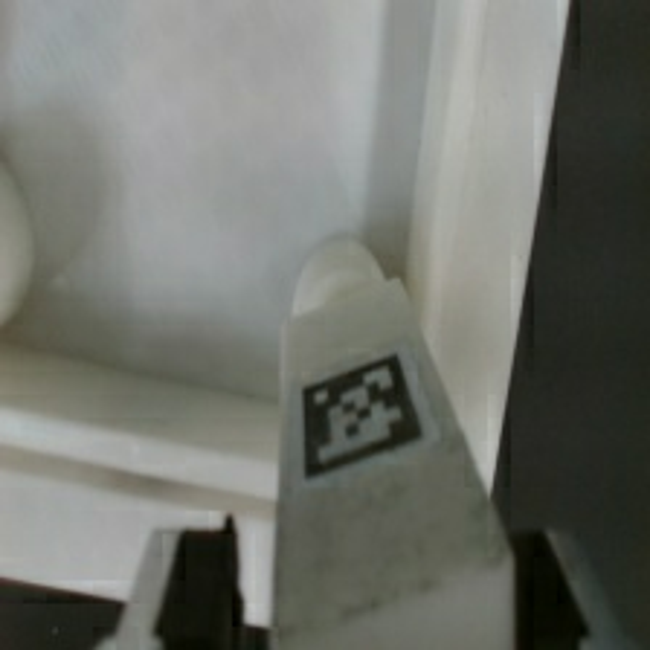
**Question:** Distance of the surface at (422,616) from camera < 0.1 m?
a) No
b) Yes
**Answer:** b) Yes

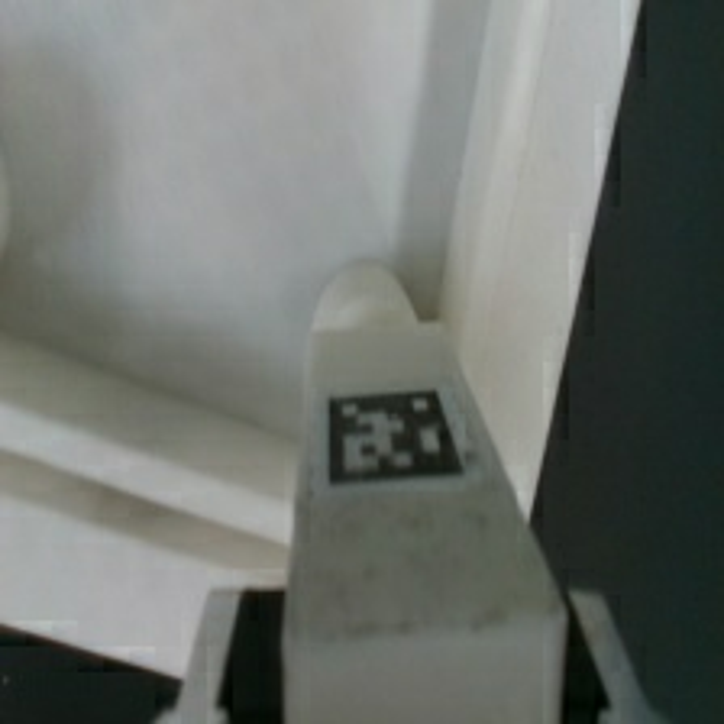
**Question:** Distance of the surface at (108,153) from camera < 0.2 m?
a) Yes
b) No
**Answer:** a) Yes

